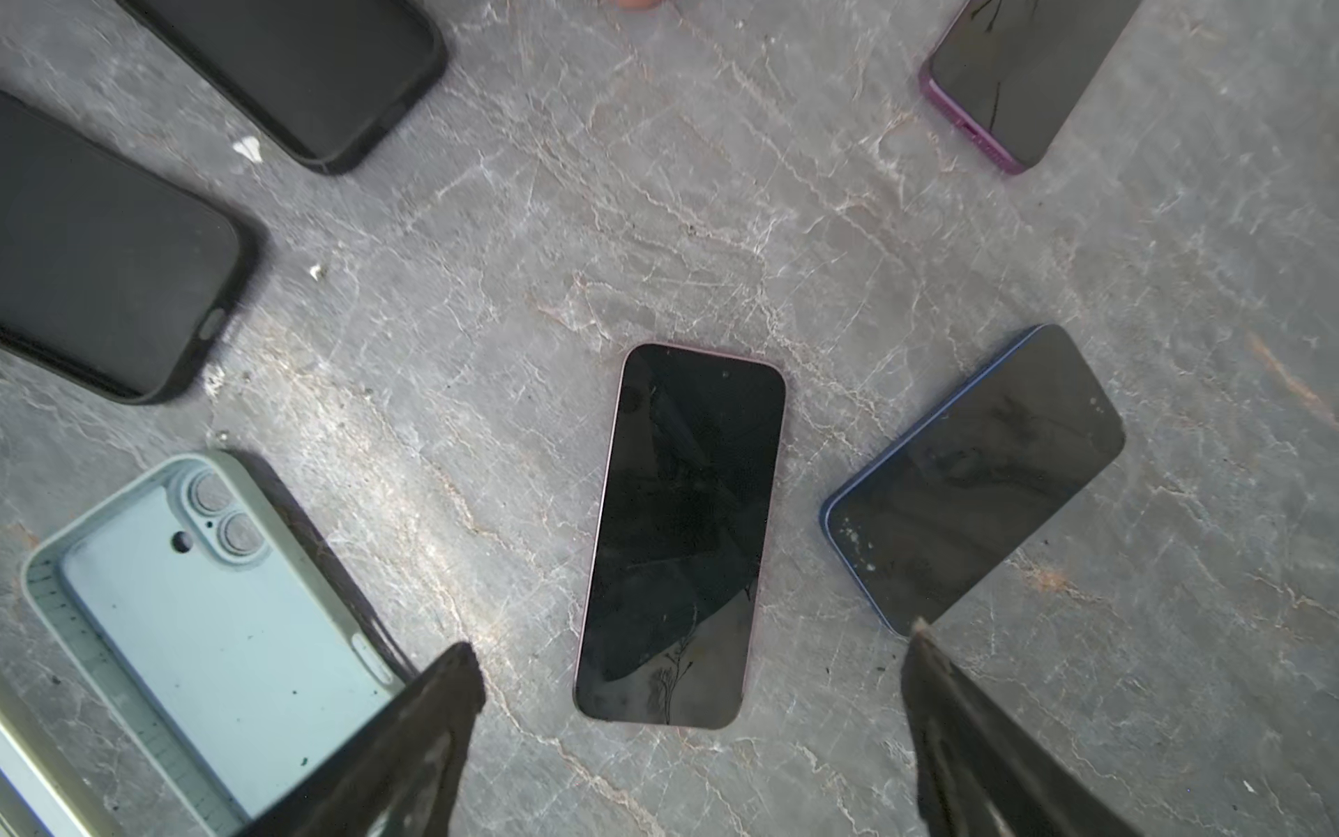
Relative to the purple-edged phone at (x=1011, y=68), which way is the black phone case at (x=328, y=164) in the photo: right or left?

left

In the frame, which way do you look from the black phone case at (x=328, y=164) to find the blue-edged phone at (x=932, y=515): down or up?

down

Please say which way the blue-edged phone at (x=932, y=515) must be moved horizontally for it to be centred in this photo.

left

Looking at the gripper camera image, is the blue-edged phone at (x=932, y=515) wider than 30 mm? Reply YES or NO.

YES

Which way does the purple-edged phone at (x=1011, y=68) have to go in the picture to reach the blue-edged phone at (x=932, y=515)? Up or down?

down

